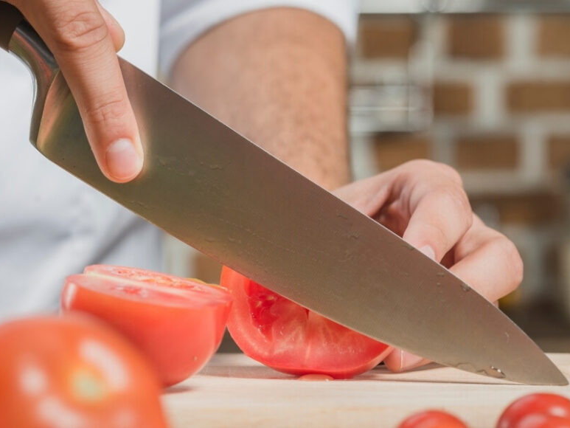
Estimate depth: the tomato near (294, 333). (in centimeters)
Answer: 55 cm
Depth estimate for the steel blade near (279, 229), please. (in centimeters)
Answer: 53 cm
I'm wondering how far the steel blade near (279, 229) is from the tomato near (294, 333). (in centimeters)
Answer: 5 cm
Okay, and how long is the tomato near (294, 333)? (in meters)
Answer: 0.07 m
